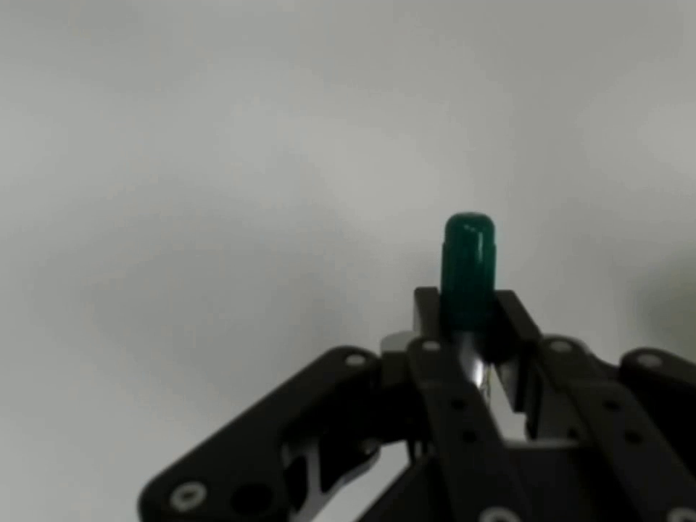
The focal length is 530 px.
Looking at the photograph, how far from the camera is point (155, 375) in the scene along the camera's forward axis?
240 mm

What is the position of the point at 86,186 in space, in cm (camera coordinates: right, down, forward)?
(-11.1, -3.2, 23.3)

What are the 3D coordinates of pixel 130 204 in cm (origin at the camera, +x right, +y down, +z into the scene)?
(-9.3, -2.4, 23.2)

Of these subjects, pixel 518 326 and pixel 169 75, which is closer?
pixel 518 326

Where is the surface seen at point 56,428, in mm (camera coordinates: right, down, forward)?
(-131, 76, 247)

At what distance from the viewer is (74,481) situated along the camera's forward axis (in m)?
0.25

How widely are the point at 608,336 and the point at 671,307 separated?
2.8 cm

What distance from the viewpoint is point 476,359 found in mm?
159

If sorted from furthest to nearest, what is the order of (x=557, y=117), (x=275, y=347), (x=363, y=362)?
1. (x=275, y=347)
2. (x=557, y=117)
3. (x=363, y=362)

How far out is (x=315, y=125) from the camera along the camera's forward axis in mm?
222

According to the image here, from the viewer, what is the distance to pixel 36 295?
24.0cm

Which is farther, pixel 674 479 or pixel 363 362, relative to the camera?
pixel 363 362

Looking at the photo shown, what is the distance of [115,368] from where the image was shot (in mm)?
241

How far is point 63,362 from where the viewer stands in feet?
0.80

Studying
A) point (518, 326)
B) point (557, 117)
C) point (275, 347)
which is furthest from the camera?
point (275, 347)

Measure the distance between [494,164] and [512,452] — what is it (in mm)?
147

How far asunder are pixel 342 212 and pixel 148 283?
9.0cm

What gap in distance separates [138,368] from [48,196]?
0.08 meters

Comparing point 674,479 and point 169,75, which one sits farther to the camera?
point 169,75

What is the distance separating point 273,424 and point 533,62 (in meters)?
0.18

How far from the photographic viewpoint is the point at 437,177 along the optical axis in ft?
0.72

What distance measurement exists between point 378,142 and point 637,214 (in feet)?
0.36

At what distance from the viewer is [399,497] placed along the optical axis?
8.5 centimetres
